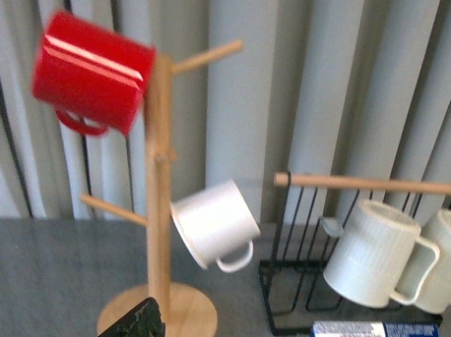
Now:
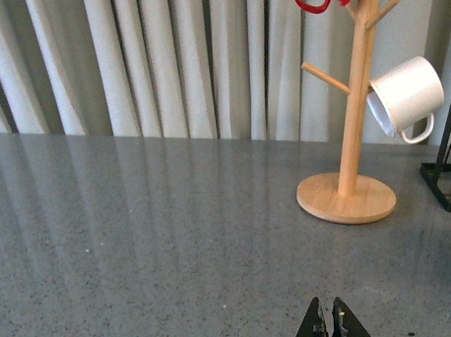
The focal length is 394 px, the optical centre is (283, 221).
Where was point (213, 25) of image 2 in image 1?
[4, 92]
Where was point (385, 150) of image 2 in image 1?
hidden
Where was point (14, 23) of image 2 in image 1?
out of view
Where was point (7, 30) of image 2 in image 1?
out of view
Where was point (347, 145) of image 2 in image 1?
[151, 277]
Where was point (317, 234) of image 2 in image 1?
out of view
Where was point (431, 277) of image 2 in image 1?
out of view
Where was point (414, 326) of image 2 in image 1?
out of view
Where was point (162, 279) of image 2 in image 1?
out of view
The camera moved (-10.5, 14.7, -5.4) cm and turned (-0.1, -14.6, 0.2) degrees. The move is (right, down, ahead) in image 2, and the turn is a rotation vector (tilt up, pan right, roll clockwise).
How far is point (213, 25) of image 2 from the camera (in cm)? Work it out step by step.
Match in image 1: (4, 92)
Lens distortion: small
With the camera's turn undone = (4, 92) rotated by (0.1, 14.6, -0.2) degrees = (134, 108)
Disparity in y = 108 - 25 = 83 px
Pixels from centre = 108 - 221 = -113 px
Depth = (focal length * move down - pixels from centre * move ahead) / disparity = (394 * 14.7 - (-113) * (-5.4)) / 83 = (5791.8 - 610.2) / 83 = 5181.6 / 83 = 62.4 cm
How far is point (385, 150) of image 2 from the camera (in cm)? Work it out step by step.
Match in image 1: hidden, so can't triangulate
Depth by eye ≈ 70.7 cm
